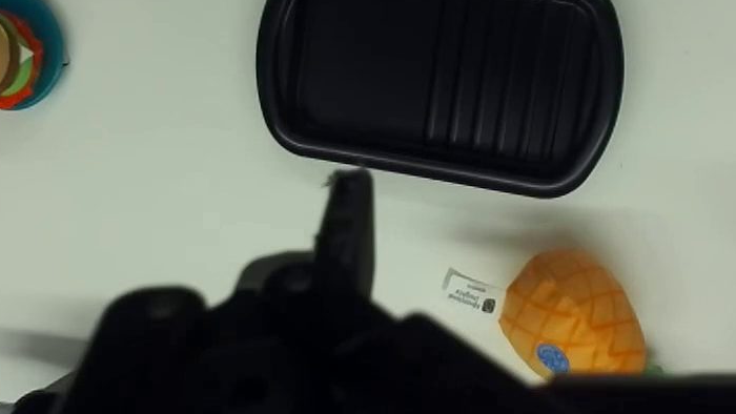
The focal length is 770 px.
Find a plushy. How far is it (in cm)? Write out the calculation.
Position in the image: (573, 313)
Opposite edges: (499, 315), (633, 308)
Size in pixels = sqrt((633 - 499)**2 + (315 - 308)**2) = 134 px
Physical size ~ 8.6 cm
Distance from the camera = focal length * physical size / size in pixels = 770 * 8.6 / 134 = 49.4 cm
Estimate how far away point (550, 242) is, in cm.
56.8
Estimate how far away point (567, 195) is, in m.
0.562
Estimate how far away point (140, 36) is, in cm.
61.0
